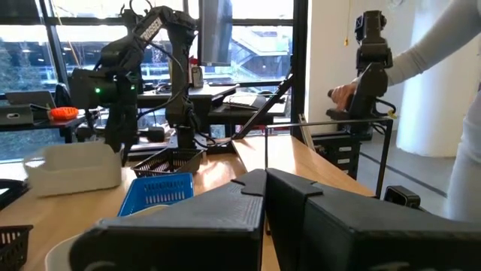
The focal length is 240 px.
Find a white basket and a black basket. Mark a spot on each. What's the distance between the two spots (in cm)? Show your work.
White basket: at (87, 164), depth ≈ 60.3 cm
Black basket: at (174, 160), depth ≈ 73.5 cm
Offset in the image plane ≈ 18.2 cm
Depth offset = 73.5 - 60.3 = 13.2 cm
Total distance = √(offset in the image plane² + depth offset²) = √(18.2² + 13.2²) = 22.5 cm
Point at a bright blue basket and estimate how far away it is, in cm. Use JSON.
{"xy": [164, 189], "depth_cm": 52.0}
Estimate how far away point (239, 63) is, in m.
2.863
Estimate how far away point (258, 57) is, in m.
2.888
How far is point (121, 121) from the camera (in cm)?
54.6
